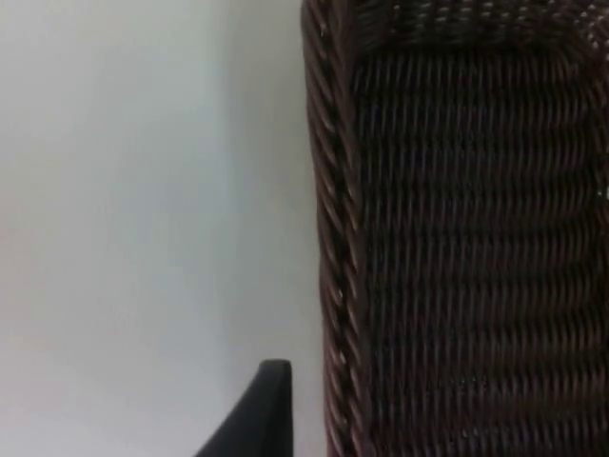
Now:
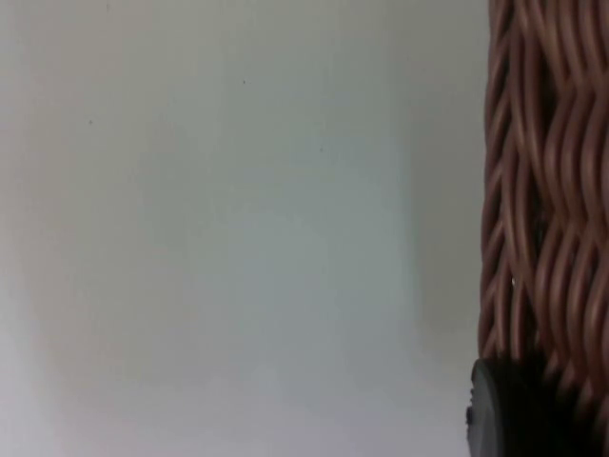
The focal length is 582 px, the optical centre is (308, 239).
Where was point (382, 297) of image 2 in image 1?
out of view
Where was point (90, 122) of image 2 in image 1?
out of view
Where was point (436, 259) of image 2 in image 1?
out of view
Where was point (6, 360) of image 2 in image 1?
out of view
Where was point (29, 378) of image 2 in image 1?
out of view
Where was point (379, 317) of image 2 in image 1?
out of view
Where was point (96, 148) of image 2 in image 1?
out of view
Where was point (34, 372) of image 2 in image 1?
out of view
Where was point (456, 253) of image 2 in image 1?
out of view
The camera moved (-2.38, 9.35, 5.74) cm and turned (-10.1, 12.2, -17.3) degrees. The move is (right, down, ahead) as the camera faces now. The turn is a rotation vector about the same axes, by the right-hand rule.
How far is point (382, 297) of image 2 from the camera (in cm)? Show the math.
Match in image 1: out of view, so can't triangulate
Estimated depth ≈ 27.7 cm
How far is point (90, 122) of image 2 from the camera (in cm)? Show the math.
Match in image 1: out of view, so can't triangulate
Estimated depth ≈ 21.6 cm
